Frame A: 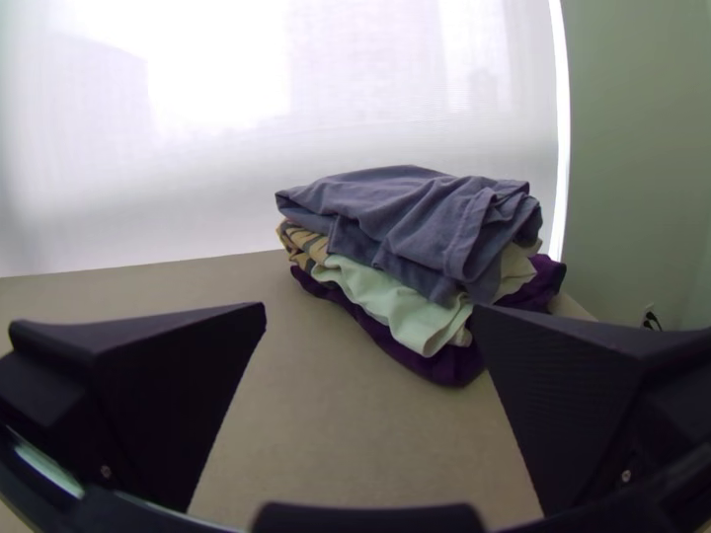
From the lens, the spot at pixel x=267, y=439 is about 221 mm away.
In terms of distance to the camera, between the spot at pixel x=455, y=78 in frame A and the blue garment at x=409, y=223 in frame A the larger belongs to the spot at pixel x=455, y=78 in frame A.
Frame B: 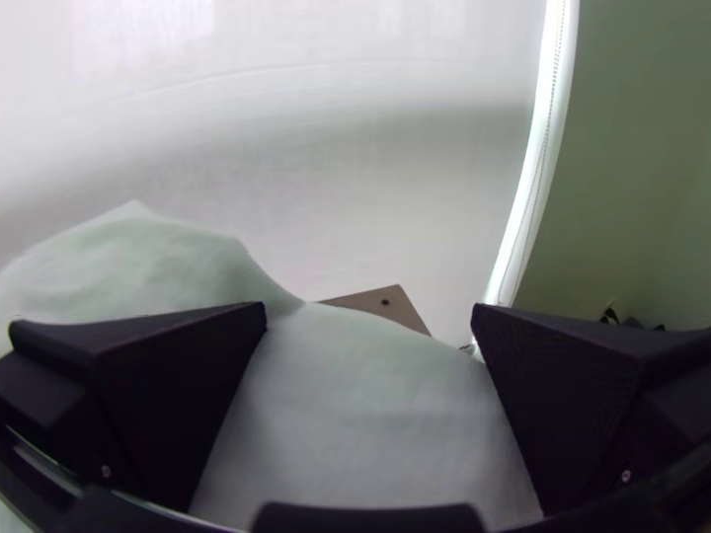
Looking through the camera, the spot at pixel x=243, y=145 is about 284 mm away.
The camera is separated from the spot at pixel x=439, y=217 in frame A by 291 mm.
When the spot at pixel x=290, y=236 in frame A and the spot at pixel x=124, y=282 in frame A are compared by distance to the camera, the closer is the spot at pixel x=290, y=236 in frame A.
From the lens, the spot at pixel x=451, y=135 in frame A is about 598 mm away.
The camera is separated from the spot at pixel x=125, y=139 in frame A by 518 mm.
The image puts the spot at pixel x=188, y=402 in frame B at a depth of 66 mm.
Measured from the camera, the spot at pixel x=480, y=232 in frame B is 460 mm away.
